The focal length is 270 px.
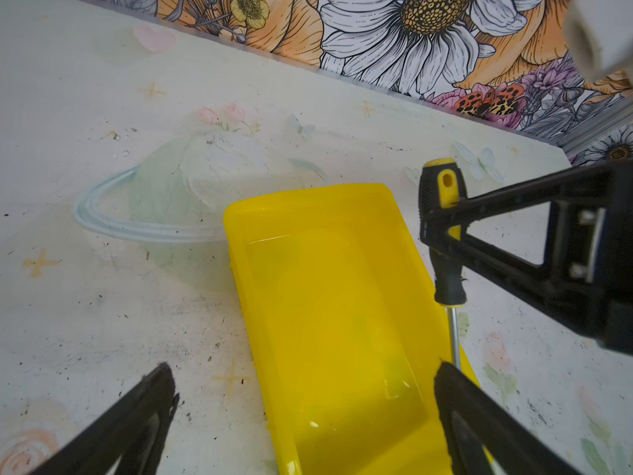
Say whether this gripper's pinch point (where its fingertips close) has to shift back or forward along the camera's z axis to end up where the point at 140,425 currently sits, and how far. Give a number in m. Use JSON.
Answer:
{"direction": "back", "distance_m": 0.020}

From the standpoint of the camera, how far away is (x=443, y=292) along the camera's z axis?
175mm

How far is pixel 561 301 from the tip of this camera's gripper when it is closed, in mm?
116

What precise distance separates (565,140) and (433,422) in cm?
79.9

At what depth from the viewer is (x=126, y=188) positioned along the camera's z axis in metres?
0.265

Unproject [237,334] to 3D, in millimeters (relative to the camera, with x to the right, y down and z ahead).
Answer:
(-75, 85, 252)

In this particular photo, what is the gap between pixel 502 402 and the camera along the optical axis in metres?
0.332

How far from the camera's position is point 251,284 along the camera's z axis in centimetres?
20.0

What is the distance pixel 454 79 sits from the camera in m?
0.533

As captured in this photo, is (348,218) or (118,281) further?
(348,218)

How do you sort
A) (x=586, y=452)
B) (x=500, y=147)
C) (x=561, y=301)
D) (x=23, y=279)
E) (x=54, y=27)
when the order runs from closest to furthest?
(x=561, y=301), (x=23, y=279), (x=54, y=27), (x=586, y=452), (x=500, y=147)

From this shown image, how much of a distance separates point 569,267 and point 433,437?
0.211 m

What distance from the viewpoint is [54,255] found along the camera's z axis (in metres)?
0.221

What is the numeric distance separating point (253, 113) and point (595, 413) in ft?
1.969

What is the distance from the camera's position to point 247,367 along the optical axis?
24.4cm

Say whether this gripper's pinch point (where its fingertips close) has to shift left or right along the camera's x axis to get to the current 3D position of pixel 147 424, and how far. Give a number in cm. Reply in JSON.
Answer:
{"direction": "left", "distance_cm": 4.6}

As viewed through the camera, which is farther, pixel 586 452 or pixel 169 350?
pixel 586 452

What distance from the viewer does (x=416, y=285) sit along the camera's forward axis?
268 mm

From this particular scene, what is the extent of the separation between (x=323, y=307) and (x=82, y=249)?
0.231m

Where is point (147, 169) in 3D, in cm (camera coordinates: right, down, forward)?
(-18.3, -6.9, 28.0)

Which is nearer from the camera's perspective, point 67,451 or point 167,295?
point 67,451

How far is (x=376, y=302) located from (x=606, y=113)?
77.0 cm

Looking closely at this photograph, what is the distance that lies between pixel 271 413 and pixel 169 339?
114mm

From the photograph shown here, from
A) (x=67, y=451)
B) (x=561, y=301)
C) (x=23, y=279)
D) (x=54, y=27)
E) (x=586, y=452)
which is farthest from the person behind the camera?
(x=586, y=452)

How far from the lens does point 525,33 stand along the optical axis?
0.464m

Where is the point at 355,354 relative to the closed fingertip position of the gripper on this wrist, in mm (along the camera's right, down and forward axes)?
(44, 65, 188)

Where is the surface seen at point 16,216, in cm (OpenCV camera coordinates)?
(-26.0, -1.7, 22.1)
